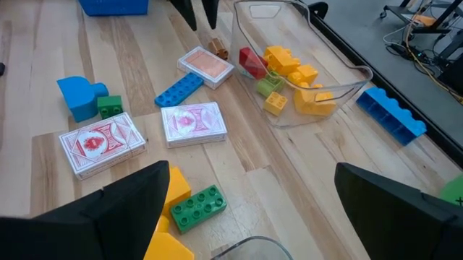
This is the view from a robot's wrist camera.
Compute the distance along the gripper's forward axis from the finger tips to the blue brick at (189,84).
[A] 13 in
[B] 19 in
A
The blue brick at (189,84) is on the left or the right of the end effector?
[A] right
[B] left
B
